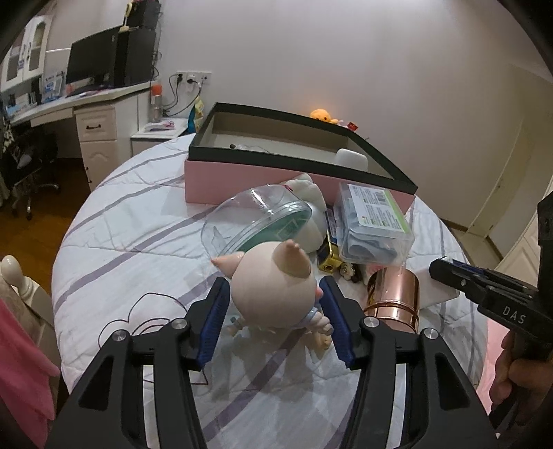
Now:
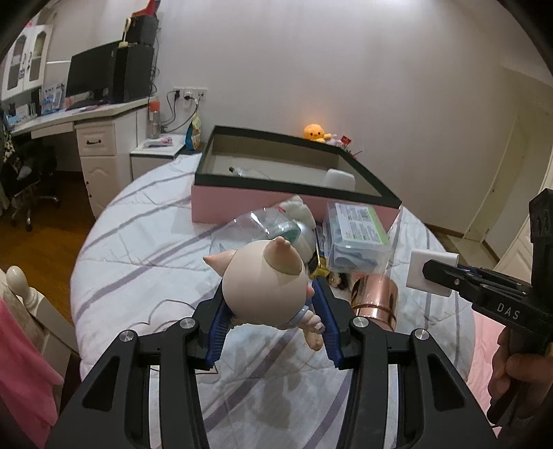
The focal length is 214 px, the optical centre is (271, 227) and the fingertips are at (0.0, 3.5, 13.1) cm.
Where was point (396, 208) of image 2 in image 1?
[412, 194]
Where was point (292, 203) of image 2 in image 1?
[300, 181]
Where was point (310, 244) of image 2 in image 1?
[321, 229]
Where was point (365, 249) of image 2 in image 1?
[383, 237]
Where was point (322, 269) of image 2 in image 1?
[334, 258]
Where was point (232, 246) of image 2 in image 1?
[229, 229]
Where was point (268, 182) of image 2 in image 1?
[272, 157]
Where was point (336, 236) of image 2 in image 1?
[351, 220]
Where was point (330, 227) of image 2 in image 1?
[344, 210]
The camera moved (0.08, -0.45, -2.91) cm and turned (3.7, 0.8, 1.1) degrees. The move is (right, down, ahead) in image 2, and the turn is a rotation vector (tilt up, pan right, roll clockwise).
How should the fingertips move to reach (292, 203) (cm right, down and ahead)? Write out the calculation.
Match in image 1: (300, 181)
Lens distortion: small
Corrected for the turn = (300, 181) rotated by (-3.7, -0.8, -1.1) degrees = (296, 195)
Disparity in y = 195 - 203 = -8 px, too small to triangulate
Estimated depth ≈ 21.8 cm
Right of the camera = (x - centre x) · depth / focal length = (292 - 271) · 21.8 / 214 = 2.1 cm
Down from the camera = (y - centre y) · depth / focal length = (203 - 227) · 21.8 / 214 = -2.4 cm
From the fingertips = (right, down, depth) - fingertips = (2.1, -2.4, 21.8) - (0.0, 3.5, 13.1) = (2.1, -5.9, 8.7) cm
If I closed now, would that point be between the fingertips? no
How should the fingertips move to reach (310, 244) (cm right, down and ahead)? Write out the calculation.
Match in image 1: (321, 229)
Lens distortion: small
Corrected for the turn = (321, 229) rotated by (-3.7, -0.8, -1.1) degrees = (318, 242)
Disparity in x = 318 - 310 = 8 px, too small to triangulate
Estimated depth ≈ 19.8 cm
Right of the camera = (x - centre x) · depth / focal length = (310 - 271) · 19.8 / 214 = 3.6 cm
Down from the camera = (y - centre y) · depth / focal length = (244 - 227) · 19.8 / 214 = 1.6 cm
From the fingertips = (right, down, depth) - fingertips = (3.6, 1.6, 19.8) - (0.0, 3.5, 13.1) = (3.6, -1.9, 6.7) cm
If I closed now, would that point be between the fingertips? no
